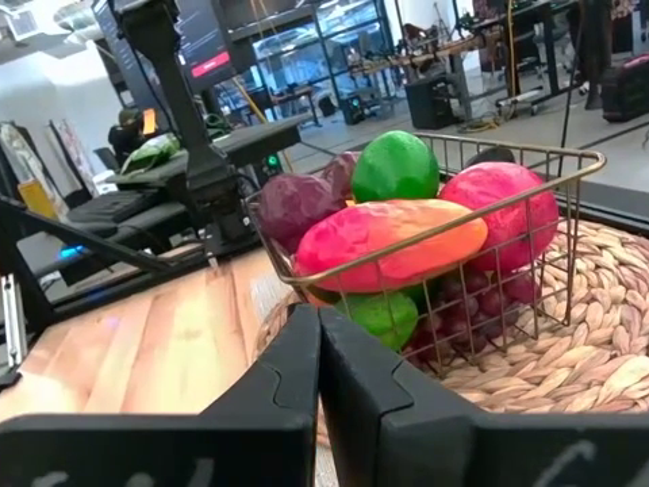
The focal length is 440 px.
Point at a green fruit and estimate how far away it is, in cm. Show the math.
Location: (395, 175)
Endpoints: (356, 167), (437, 163)
Apparent size = √((437 − 356)² + (167 − 163)²) = 81 px
Real size ≈ 6.2 cm
Distance from the camera = focal length × real size / apparent size = 440 × 6.2 / 81 = 33.7 cm
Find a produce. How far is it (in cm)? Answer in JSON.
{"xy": [371, 225], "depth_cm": 27.0}
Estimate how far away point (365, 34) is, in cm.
498.4
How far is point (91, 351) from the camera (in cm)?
60.2
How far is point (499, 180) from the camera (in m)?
0.306
